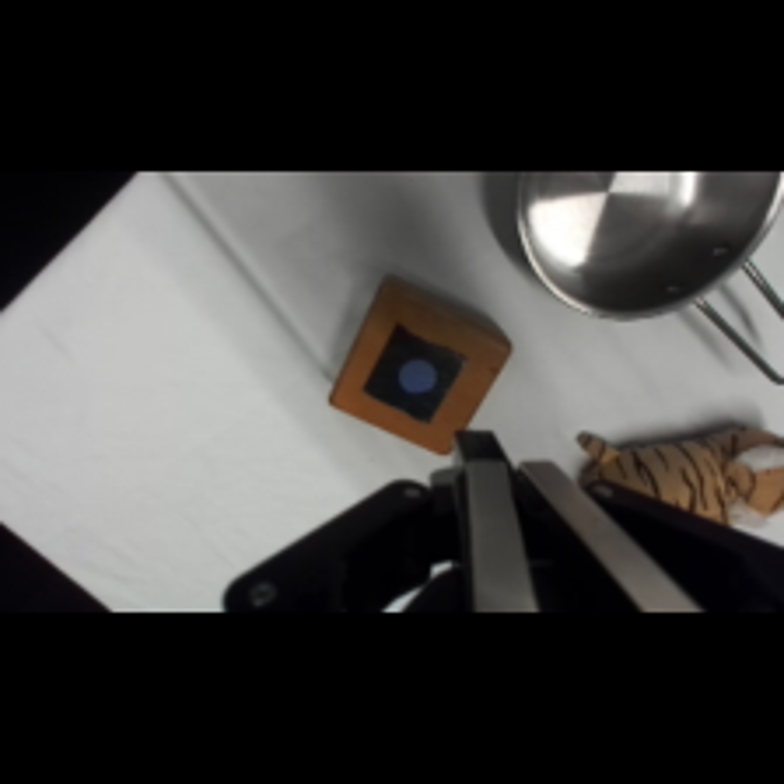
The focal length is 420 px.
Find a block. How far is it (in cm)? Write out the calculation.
Pixel: (421, 365)
Edge pixels: (389, 433), (453, 305)
Size in the image = √((453 - 389)² + (433 - 305)²) = 143 px
Real size ≈ 9.2 cm
Distance from the camera = focal length · real size / size in the image = 420 · 9.2 / 143 = 27.0 cm
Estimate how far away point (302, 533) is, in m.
0.357
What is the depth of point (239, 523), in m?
0.357
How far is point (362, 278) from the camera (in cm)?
28.1
